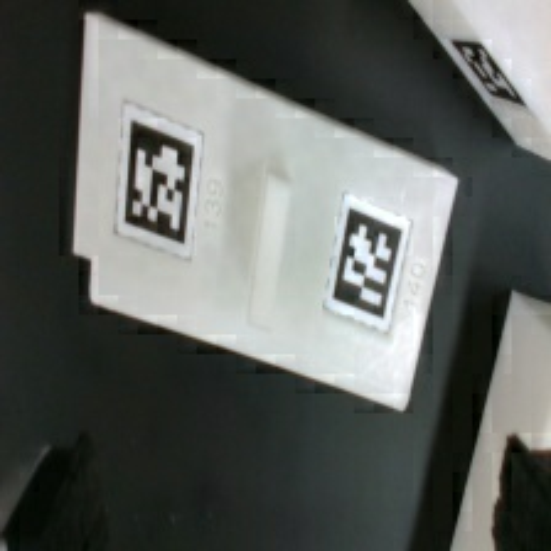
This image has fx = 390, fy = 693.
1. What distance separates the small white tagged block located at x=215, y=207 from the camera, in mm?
approximately 132 mm
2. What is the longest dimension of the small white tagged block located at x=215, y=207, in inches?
approximately 4.9 in
